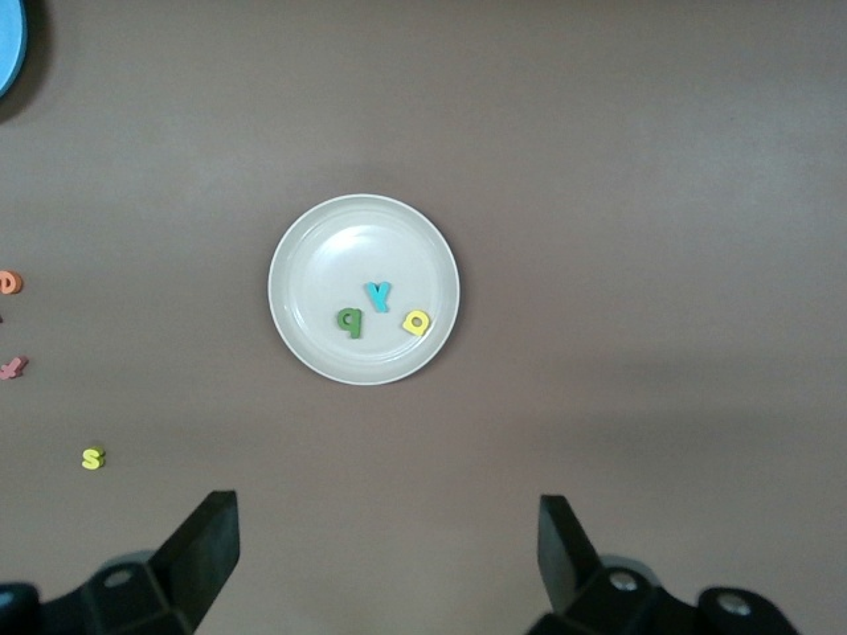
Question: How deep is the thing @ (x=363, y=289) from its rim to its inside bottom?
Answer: 1.7 cm

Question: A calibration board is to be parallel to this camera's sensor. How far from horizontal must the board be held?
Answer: 9°

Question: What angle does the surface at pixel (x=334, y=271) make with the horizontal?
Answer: 2°

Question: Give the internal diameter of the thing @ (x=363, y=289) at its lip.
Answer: 18.8 cm

